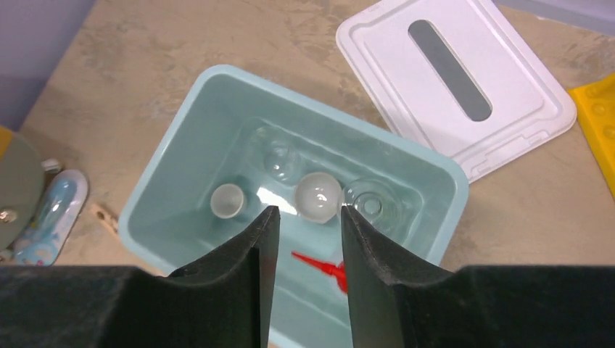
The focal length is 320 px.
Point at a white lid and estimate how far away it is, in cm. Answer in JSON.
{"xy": [453, 80], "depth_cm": 42.3}
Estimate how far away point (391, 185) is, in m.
0.381
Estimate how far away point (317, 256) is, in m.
0.418
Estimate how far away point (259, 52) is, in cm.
48.9
